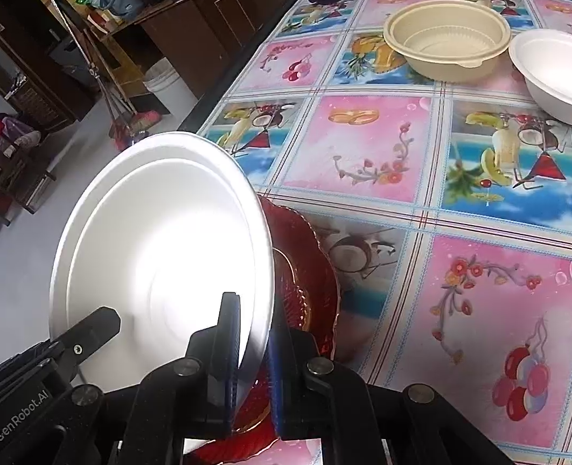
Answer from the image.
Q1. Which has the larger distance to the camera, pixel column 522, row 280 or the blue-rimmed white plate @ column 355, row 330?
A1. No blue-rimmed white plate in view, so I can't say.

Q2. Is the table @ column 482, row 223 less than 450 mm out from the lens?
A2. Yes.

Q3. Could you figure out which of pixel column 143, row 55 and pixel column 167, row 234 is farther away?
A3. Pixel column 143, row 55 is farther.

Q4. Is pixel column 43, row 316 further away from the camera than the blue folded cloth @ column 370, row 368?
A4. I can't find the blue folded cloth in this picture.

